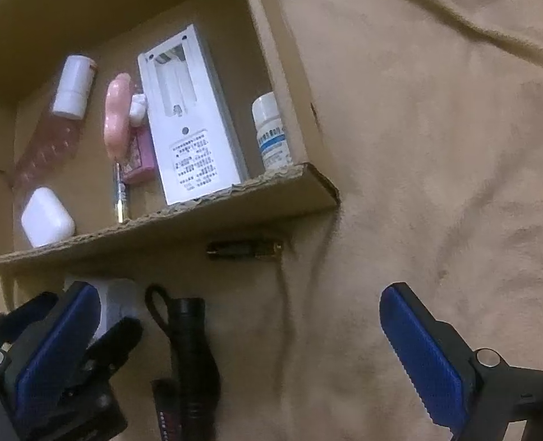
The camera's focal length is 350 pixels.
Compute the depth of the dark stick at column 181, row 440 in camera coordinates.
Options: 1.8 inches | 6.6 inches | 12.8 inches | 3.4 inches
6.6 inches
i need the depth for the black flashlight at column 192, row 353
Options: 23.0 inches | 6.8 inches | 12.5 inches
6.8 inches
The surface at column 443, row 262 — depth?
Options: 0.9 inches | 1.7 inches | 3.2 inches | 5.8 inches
5.8 inches
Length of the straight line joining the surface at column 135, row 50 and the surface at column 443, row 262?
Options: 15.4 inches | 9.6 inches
9.6 inches
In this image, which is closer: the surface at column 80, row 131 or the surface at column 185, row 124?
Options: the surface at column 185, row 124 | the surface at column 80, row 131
the surface at column 185, row 124
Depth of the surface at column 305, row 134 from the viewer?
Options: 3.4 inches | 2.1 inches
3.4 inches
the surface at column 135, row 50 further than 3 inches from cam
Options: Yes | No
Yes
